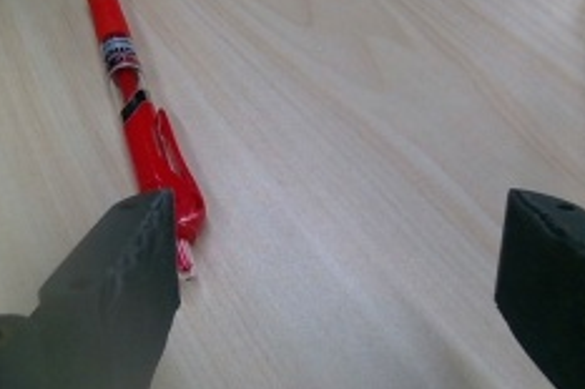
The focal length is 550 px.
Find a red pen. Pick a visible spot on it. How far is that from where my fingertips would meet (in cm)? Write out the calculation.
Where the fingertips would meet: at (333, 234), depth ≈ 11.2 cm
Red pen: at (164, 174), depth ≈ 15.5 cm
Forward = object depth - fingertip depth = 15.5 - 11.2 = 4.3 cm
Right of the fingertips ≈ -4.5 cm
Down from the fingertips ≈ -1.4 cm
Total distance = sqrt(forward^2 + right^2 + down^2) = sqrt(4.3^2 + (-4.5)^2 + (-1.4)^2) = 6.4 cm
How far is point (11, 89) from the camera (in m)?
0.19
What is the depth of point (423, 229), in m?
0.15
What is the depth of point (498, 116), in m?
0.17
